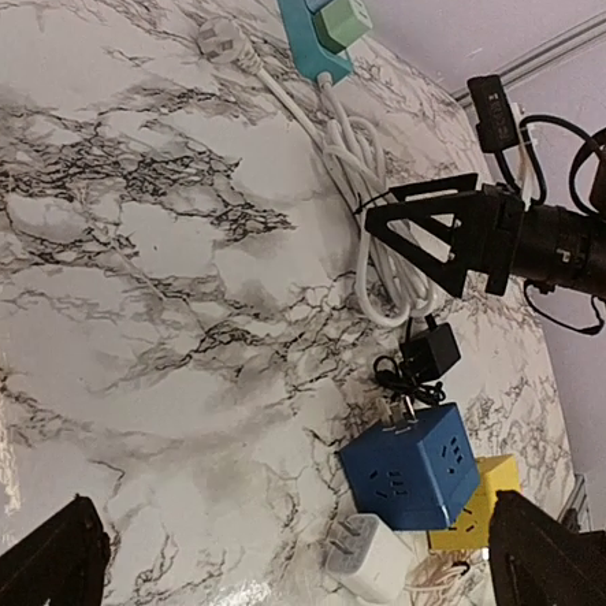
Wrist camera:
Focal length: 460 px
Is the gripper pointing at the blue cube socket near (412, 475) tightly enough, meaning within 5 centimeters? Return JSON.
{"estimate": false}
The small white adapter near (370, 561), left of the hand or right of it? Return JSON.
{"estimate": "right"}
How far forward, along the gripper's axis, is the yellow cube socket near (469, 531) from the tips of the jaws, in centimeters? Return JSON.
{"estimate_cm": 12.1}
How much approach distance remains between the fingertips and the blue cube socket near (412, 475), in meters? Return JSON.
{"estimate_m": 0.109}
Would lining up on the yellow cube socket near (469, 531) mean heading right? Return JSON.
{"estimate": true}
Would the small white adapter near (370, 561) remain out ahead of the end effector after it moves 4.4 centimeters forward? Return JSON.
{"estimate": true}
